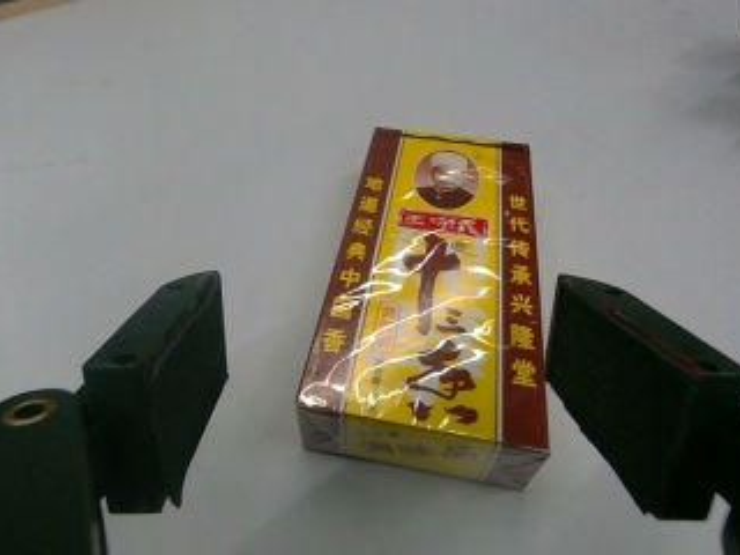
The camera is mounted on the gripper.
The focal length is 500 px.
Tell me the width of the yellow-and-brown box in the real world.
A: 27.4cm B: 5.7cm C: 12.5cm D: 59.9cm
Answer: B
Checking: how far is the yellow-and-brown box from my camera right now?
A: 6.0cm B: 11.8cm C: 23.1cm
Answer: B
